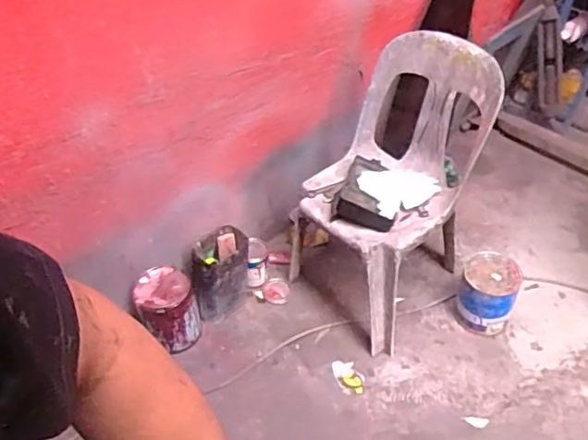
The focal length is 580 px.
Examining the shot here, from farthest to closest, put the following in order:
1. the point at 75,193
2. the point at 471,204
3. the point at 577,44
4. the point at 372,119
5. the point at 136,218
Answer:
the point at 577,44, the point at 471,204, the point at 372,119, the point at 136,218, the point at 75,193

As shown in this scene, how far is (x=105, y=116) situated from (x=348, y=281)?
3.233 ft

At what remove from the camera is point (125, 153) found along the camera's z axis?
1.426 metres

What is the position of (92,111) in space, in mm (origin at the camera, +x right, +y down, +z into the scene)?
(-446, -241, 1290)

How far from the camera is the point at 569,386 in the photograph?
1.634m

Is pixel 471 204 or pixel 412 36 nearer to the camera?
pixel 412 36

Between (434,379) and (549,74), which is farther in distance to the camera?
(549,74)

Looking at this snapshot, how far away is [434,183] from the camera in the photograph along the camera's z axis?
1.701 metres

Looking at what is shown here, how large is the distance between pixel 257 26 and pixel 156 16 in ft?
1.027

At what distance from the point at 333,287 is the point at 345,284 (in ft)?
0.139

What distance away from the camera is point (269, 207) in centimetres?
201.9

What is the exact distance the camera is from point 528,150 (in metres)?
2.410

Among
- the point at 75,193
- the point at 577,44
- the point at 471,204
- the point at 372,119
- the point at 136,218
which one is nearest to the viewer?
the point at 75,193

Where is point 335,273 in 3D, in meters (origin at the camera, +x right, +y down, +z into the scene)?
(0.141, 0.182, 1.986)

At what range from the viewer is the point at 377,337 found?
1.741m

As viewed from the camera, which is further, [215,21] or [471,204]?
[471,204]

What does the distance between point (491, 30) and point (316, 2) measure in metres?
1.057

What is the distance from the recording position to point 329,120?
195.4cm

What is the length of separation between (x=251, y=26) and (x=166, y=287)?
2.451ft

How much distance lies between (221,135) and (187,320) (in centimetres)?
53.7

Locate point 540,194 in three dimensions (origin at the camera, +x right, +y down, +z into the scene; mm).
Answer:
(964, -99, 2274)

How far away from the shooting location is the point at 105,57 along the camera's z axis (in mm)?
1258

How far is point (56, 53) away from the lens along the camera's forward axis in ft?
3.839
